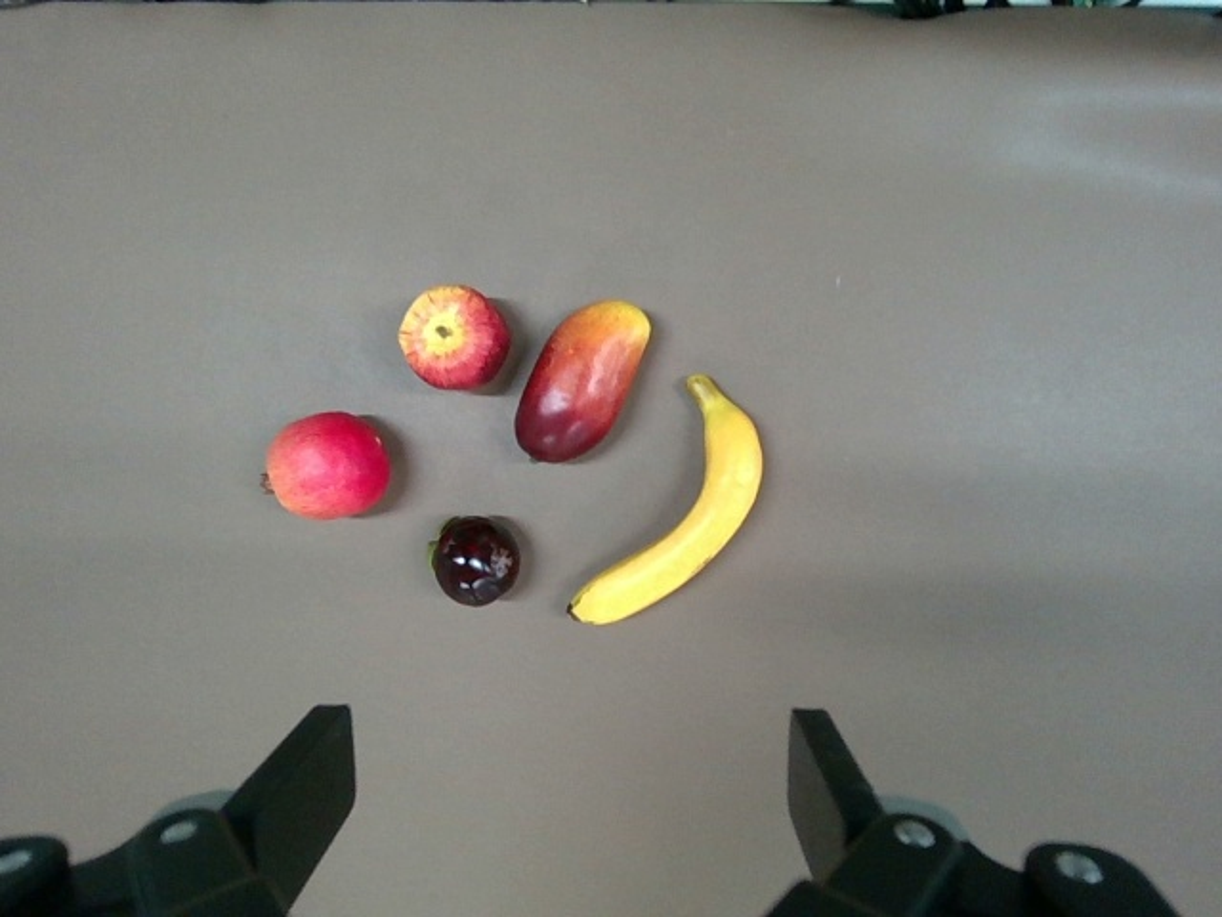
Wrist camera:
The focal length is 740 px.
Input: A curtain drawn across the picture starting from the left side would cover which first, the plain red round fruit located at <329, 463> or the banana? Return JSON.
Output: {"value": "the plain red round fruit"}
Input: If this photo were printed on thin paper and viewed through the back against a light, would the apple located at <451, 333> appear to the left or right of the banana? Return JSON.
Output: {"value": "right"}
Input: If you covered the left half of this photo with your hand, would most of the plain red round fruit located at <329, 463> still be visible? Return JSON.
Output: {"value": "no"}
